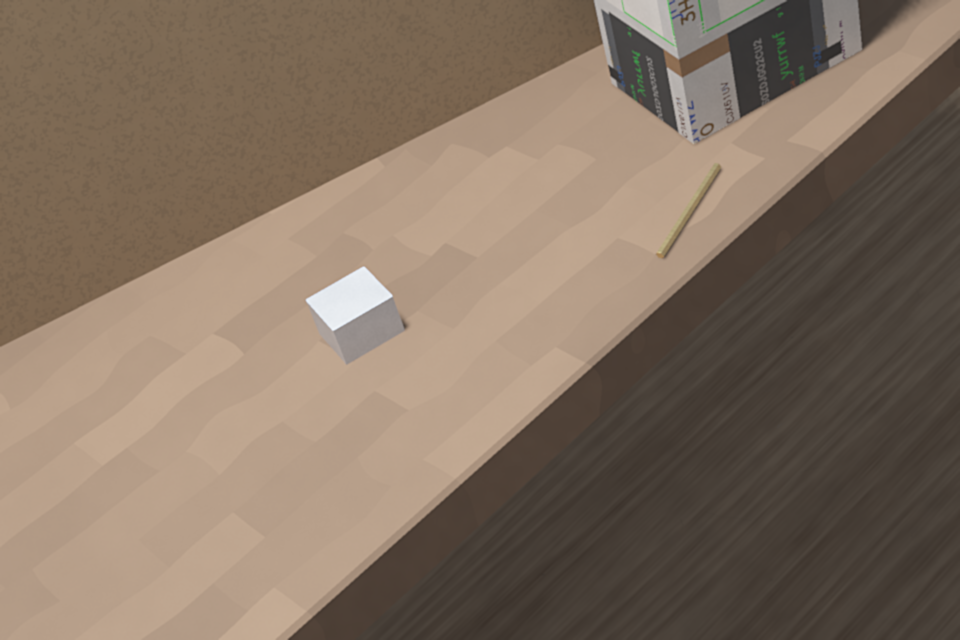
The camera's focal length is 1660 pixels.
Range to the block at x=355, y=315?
0.667 m.
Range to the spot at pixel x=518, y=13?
0.770 m.
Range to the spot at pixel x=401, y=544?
0.606 m.
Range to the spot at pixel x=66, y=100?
0.689 m.
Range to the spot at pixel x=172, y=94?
0.710 m.
